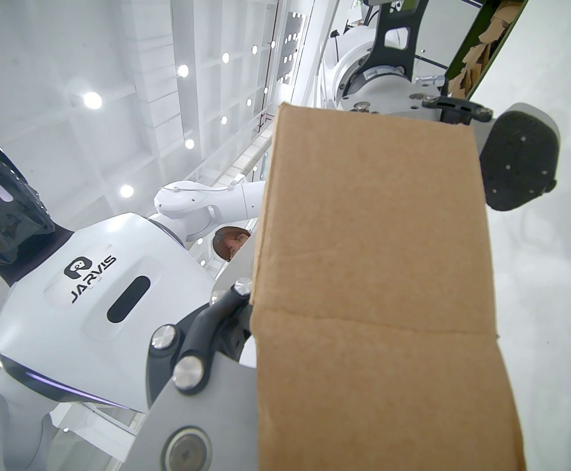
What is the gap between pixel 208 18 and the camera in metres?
3.810

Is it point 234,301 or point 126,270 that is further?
point 126,270

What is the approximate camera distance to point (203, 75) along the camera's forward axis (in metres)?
4.270

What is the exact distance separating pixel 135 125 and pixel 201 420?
16.541 feet

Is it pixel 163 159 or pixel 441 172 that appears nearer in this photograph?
pixel 441 172

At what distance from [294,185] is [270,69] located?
766.1 cm

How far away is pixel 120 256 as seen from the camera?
298 mm

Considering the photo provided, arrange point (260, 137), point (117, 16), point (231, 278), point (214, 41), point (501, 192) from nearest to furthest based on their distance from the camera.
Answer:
1. point (231, 278)
2. point (501, 192)
3. point (117, 16)
4. point (214, 41)
5. point (260, 137)

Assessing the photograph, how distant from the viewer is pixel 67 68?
274.4 centimetres

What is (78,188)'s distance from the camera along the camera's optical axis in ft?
10.577

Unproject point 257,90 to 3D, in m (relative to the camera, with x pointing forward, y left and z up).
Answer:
(6.075, 0.607, 3.897)

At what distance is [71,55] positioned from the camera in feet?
8.934

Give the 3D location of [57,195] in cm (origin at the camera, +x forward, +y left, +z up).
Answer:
(298.0, 327.8, 43.5)

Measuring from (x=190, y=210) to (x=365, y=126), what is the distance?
0.454 metres

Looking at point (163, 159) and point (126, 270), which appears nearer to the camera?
point (126, 270)

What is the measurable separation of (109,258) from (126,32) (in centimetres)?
478.7

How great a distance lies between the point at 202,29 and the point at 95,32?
6.005 feet

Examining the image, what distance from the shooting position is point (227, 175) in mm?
5869

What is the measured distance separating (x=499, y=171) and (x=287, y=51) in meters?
7.531

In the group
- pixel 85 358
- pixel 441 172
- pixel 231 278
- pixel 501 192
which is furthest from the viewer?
pixel 85 358

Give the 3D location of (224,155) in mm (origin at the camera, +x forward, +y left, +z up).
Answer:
(5722, 1447, 1863)

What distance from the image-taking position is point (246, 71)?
533.6 cm

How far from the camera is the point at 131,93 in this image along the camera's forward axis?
3.638 metres
